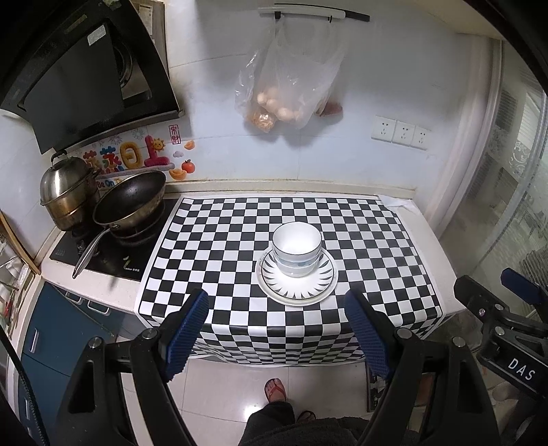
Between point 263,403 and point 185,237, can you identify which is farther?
point 263,403

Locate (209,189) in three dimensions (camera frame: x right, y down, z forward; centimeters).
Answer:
(-27.0, -17.9, 81.7)

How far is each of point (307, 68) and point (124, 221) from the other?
674 millimetres

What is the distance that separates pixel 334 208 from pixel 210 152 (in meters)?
0.50

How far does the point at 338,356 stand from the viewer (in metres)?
0.59

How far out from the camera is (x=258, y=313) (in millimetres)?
463

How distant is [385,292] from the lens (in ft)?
1.61

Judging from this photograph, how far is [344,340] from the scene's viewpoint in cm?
46.8

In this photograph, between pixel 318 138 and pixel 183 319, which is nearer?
pixel 183 319

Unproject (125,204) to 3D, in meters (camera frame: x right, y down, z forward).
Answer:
(-0.590, -0.110, 0.667)

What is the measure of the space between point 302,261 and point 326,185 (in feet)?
1.49

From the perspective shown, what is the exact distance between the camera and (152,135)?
25.56 inches

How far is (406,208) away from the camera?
0.74 m

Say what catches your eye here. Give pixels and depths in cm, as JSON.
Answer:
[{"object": "black-and-white chequered cloth", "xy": [376, 240], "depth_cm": 62.5}]

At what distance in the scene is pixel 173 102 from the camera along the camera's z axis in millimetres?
489

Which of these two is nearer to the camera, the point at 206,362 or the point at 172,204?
the point at 172,204

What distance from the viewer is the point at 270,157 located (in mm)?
732

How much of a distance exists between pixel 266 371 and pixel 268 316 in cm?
76.0
